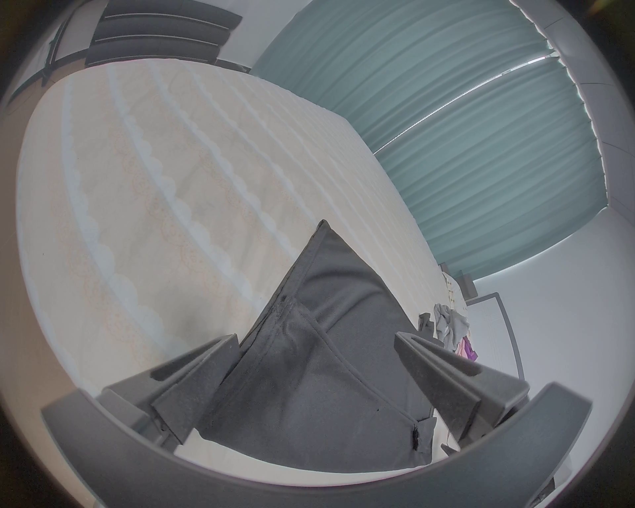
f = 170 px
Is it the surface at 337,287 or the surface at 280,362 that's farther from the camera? The surface at 337,287.
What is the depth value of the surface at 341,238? Roughly 28.5 centimeters.
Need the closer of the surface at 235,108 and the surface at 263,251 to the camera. The surface at 263,251.
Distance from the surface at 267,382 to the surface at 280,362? Roughly 2.1 centimeters.
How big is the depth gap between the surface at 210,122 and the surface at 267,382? Roughly 6.6 centimeters.
